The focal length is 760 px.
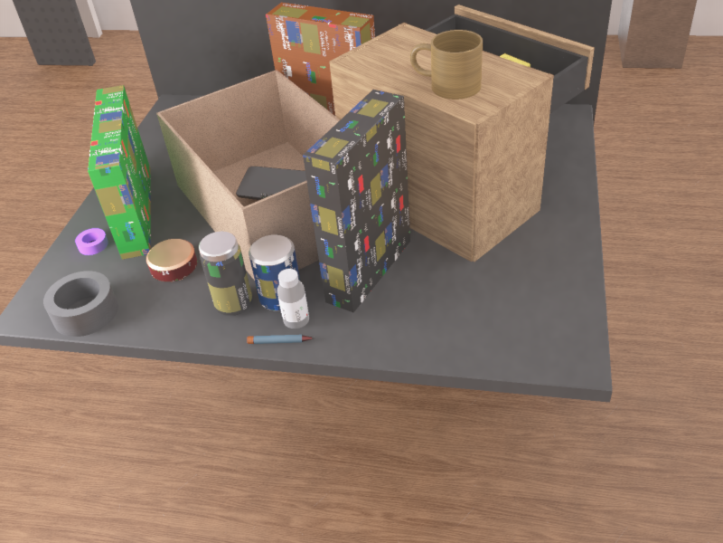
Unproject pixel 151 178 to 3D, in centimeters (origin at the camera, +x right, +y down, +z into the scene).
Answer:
(-43.9, -19.4, 158.8)

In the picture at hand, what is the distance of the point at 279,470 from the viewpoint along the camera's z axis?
1.85 m

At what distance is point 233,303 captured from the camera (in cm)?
124.3

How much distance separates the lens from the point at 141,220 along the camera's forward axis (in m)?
1.38

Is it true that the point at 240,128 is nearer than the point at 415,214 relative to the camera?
No

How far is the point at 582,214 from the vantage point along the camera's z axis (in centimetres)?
139.1

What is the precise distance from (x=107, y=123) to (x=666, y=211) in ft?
5.93

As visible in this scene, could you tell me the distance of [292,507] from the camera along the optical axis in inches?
69.82

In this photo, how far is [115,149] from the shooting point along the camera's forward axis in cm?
130.9

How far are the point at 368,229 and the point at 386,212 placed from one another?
0.06 meters

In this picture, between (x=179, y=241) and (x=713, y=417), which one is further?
(x=713, y=417)

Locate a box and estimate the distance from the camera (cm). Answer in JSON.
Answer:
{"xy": [121, 172], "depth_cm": 128.1}

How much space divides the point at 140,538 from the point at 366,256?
969mm

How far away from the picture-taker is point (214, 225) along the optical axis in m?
1.42

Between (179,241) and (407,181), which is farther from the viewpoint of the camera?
(179,241)

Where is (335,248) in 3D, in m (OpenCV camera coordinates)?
(-0.040, -0.035, 1.169)

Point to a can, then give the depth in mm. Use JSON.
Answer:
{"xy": [270, 265], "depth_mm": 1194}

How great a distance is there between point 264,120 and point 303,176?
21.6 centimetres

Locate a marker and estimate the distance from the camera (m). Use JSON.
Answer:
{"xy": [277, 338], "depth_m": 1.206}

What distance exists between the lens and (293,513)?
1.76m
